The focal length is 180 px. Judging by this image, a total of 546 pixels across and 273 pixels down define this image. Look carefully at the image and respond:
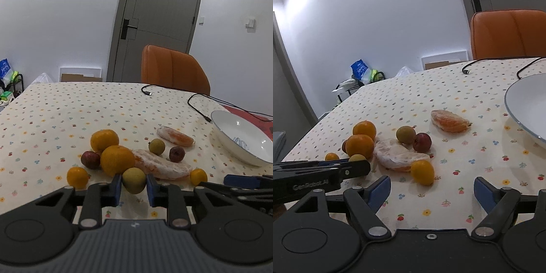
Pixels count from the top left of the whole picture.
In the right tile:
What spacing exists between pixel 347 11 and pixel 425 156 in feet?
6.665

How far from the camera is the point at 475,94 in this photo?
11.76 inches

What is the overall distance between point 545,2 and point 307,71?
294.7cm

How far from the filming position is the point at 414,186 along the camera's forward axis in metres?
0.183

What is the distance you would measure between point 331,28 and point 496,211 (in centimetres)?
231.0

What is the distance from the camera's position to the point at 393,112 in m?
0.347

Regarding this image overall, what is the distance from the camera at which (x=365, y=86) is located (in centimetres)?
60.6

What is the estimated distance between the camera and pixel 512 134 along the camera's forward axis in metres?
0.192

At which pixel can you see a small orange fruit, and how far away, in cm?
(423, 172), 17.5 cm

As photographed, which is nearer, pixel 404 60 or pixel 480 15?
pixel 480 15

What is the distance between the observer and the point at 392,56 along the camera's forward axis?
5.653 feet

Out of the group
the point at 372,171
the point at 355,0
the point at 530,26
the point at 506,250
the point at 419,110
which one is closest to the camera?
the point at 506,250

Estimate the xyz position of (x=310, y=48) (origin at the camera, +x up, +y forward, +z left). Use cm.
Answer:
(116.0, 198.5, 137.3)

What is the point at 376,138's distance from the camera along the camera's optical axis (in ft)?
0.949

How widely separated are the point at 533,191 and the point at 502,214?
0.315 feet

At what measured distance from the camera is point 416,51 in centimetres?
161.0

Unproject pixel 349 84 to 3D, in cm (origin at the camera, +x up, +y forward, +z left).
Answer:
(57.7, 190.7, 68.0)

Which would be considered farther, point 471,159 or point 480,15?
point 480,15
